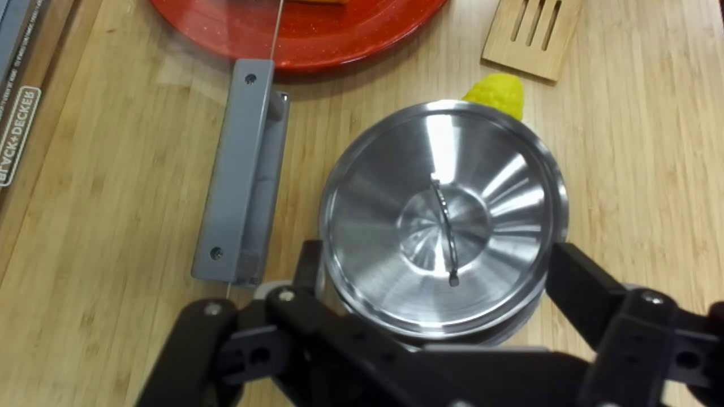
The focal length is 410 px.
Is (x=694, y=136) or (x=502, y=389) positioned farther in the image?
(x=694, y=136)

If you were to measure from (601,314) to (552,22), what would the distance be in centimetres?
26.7

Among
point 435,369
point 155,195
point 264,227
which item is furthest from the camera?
point 155,195

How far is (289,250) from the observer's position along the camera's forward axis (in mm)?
277

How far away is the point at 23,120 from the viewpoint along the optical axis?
0.814 ft

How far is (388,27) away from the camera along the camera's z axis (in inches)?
11.82

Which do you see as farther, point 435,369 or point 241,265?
point 241,265

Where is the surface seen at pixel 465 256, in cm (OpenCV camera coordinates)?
(5.0, 2.5, 20.1)

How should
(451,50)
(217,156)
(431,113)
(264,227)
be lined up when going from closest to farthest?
(431,113), (217,156), (264,227), (451,50)

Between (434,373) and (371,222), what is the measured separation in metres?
0.125

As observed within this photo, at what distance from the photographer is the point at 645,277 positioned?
10.62 inches

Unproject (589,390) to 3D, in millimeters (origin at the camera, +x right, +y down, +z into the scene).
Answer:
(40, 33, 73)

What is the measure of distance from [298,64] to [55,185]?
0.634 feet

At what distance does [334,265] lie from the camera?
202 millimetres

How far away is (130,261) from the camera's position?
0.280 meters

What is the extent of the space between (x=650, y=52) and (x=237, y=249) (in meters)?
0.327

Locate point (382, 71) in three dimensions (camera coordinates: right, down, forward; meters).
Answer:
(0.015, -0.100, 0.310)

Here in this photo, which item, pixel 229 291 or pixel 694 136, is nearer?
pixel 229 291

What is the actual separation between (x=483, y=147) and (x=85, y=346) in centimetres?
27.2

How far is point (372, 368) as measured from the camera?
81 mm

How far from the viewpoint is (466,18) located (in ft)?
1.052

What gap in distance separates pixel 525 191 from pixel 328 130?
0.496 ft

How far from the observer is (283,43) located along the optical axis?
0.984 ft
